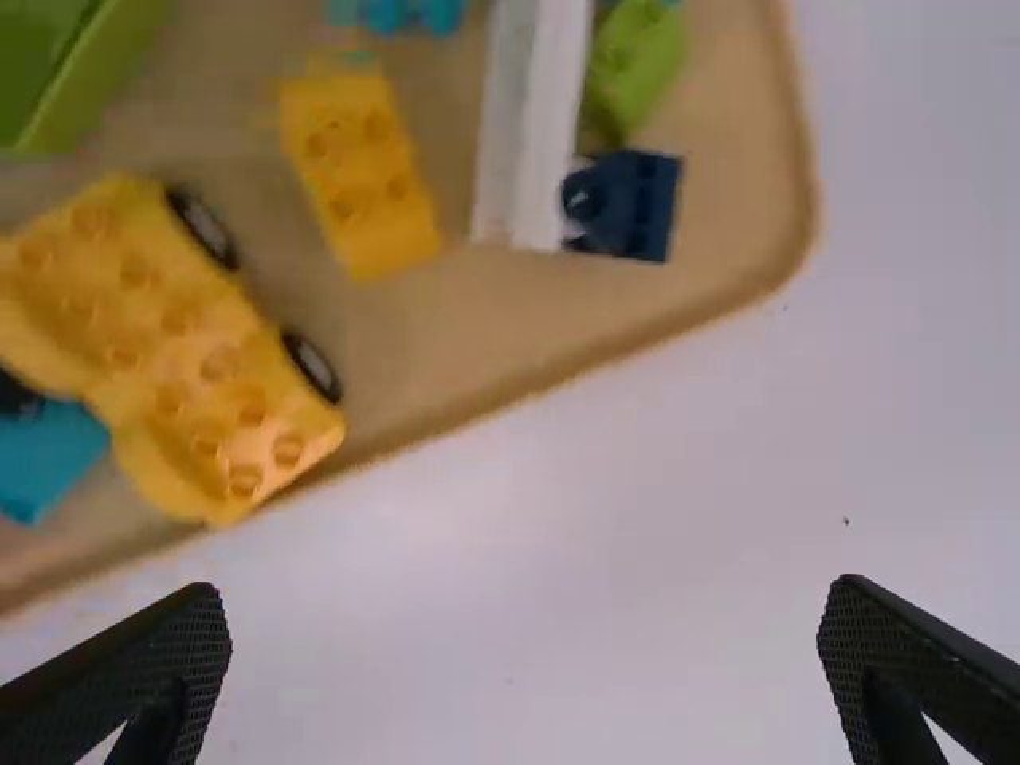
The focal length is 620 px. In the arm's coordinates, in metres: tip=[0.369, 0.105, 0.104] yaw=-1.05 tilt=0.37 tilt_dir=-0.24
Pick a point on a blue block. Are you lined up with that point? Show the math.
Blue block: pixel (622, 200)
Spot straight below the gripper: (429, 418)
Offset right in the image ≈ 0.055 m
Offset up in the image ≈ 0.071 m
Image right, in the arm's axes = (cos(yaw), sin(yaw)) = (cos(-1.05), sin(-1.05)) = (0.498, -0.867)
Image up, in the arm's axes = (-sin(yaw), cos(yaw)) = (0.867, 0.498)
Move = offset right * image right + offset up * image up = 0.055 * (0.498, -0.867) + 0.071 * (0.867, 0.498) = (0.089, -0.012) m
Goal = tip + move = (0.369, 0.105) + (0.089, -0.012) = (0.458, 0.093) m
Distance to move = sqrt(0.089^2 + (-0.012)^2) = 0.090 m
Lined up (within 0.02 m)? 0.090 >= 0.02, so no
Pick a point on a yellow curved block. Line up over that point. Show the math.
Yellow curved block: pixel (121, 319)
Spot straight below the gripper: (429, 418)
Offset right in the image ≈ -0.085 m
Offset up in the image ≈ 0.038 m
Image right, in the arm's axes = (cos(yaw), sin(yaw)) = (cos(-1.05), sin(-1.05)) = (0.498, -0.867)
Image up, in the arm's axes = (-sin(yaw), cos(yaw)) = (0.867, 0.498)
Move = offset right * image right + offset up * image up = -0.085 * (0.498, -0.867) + 0.038 * (0.867, 0.498) = (-0.009, 0.093) m
Goal = tip + move = (0.369, 0.105) + (-0.009, 0.093) = (0.360, 0.198) m
Distance to move = sqrt((-0.009)^2 + 0.093^2) = 0.093 m
Lined up to begin with (within 0.02 m)? 0.093 >= 0.02, so no
